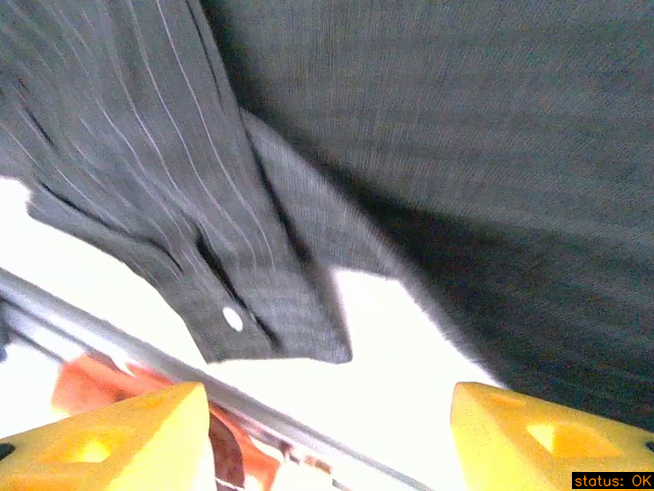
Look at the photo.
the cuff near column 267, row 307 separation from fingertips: 10.4 cm
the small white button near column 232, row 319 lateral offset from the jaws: 5.0 cm left
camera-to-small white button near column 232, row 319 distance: 21.3 cm
